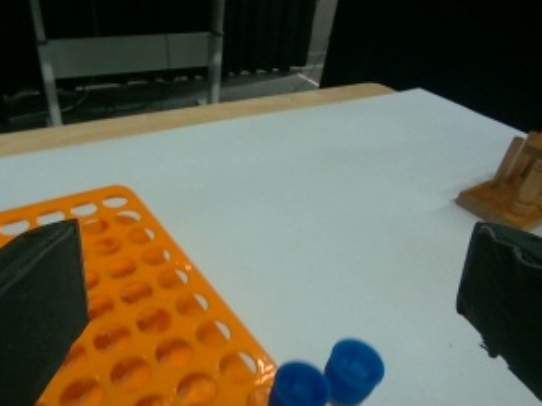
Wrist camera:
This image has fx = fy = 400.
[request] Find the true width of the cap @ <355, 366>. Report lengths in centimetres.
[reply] 1.7
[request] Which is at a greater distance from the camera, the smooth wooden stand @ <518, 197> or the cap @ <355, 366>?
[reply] smooth wooden stand
